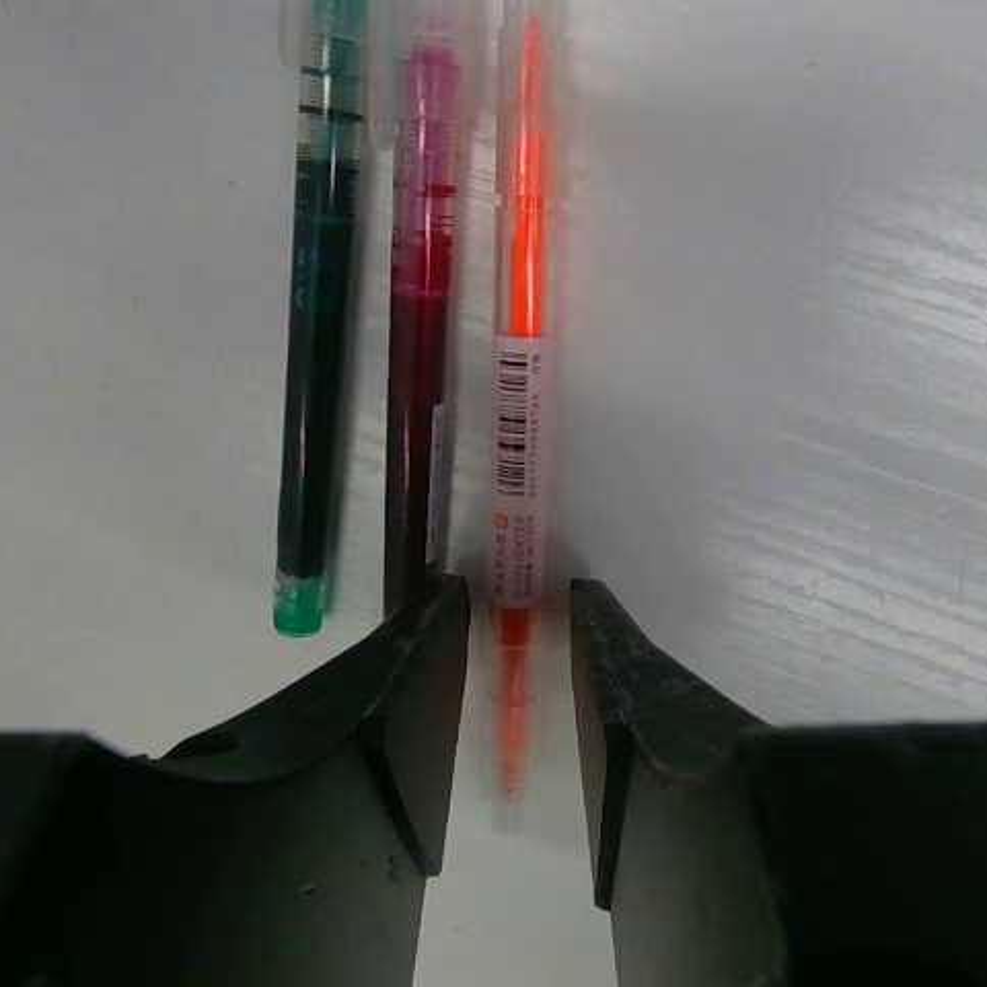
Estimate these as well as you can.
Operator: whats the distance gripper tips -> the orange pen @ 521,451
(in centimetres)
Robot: roughly 2.7 cm
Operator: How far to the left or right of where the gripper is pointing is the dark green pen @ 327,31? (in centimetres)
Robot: left: 2.7 cm
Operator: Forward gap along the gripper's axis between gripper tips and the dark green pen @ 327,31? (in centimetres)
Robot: roughly 4.8 cm
